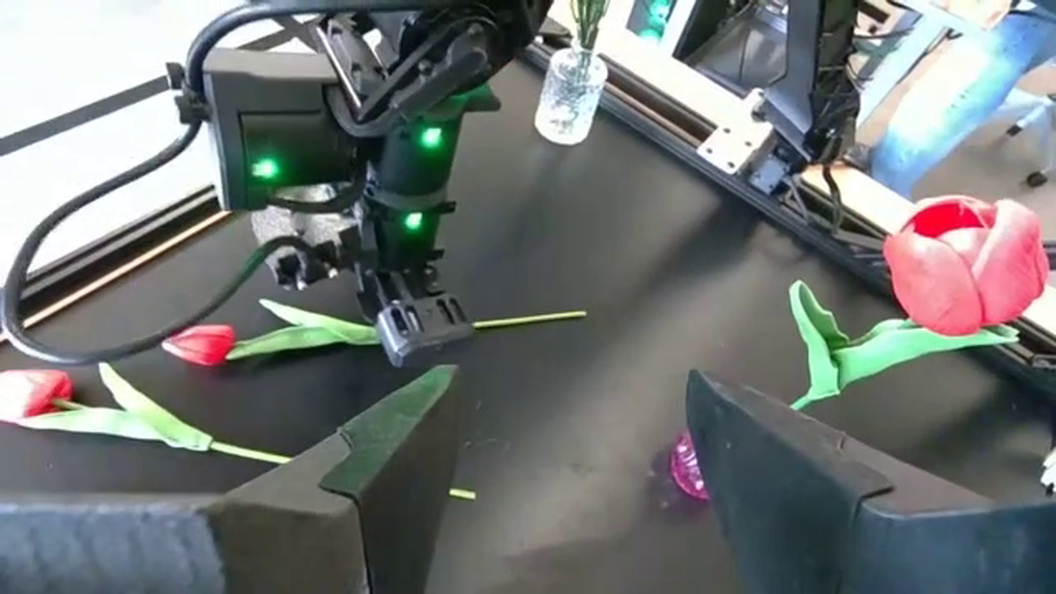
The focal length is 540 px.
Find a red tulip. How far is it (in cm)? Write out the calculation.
Pixel: (966, 258)
Endpoints: (954, 196), (979, 329)
Apparent size = sqrt((979 - 954)^2 + (329 - 196)^2) = 135 px
True size: about 3.7 cm
Depth = focal length * true size / apparent size = 540 * 3.7 / 135 = 14.8 cm
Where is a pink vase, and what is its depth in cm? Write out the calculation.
Pixel: (680, 471)
Endpoints: (676, 441), (693, 496)
Apparent size = sqrt((693 - 676)^2 + (496 - 441)^2) = 58 px
True size: about 4.4 cm
Depth = focal length * true size / apparent size = 540 * 4.4 / 58 = 41.0 cm
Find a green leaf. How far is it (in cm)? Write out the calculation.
Pixel: (182, 436)
Endpoints: (103, 380), (203, 450)
Apparent size = sqrt((203 - 103)^2 + (450 - 380)^2) = 122 px
True size: about 8.7 cm
Depth = focal length * true size / apparent size = 540 * 8.7 / 122 = 38.5 cm
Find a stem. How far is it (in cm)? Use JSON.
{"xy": [218, 446], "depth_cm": 37.0}
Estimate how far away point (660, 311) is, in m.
0.515
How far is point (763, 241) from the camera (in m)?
0.595
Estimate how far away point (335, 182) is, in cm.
28.0
